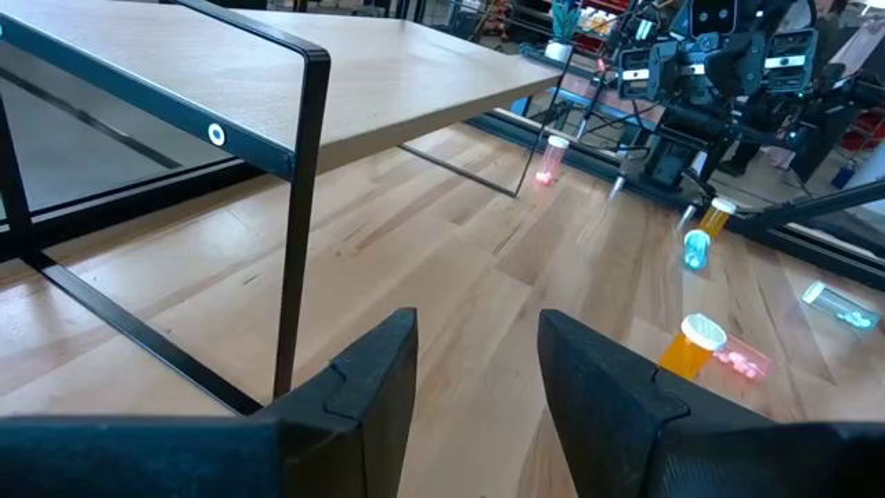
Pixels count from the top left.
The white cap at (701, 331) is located 23.4 cm from the end effector's fingertips.
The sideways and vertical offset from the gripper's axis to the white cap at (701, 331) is 15.3 cm right and 8.8 cm down.
